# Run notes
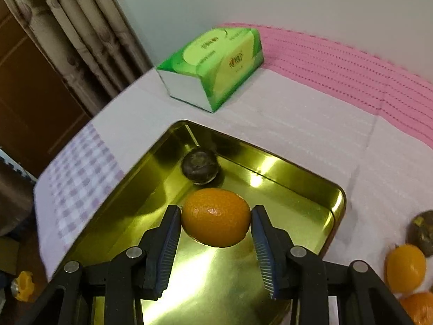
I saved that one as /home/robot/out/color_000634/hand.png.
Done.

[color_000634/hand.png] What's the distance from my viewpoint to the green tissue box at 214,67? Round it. 25 centimeters
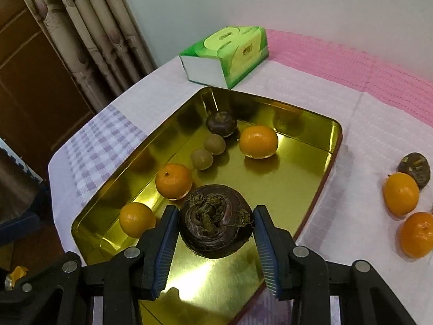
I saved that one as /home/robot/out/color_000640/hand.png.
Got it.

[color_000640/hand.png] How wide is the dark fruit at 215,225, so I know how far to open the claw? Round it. 4 centimeters
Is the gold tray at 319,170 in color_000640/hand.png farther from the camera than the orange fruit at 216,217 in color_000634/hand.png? yes
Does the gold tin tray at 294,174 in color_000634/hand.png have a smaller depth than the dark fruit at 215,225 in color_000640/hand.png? no
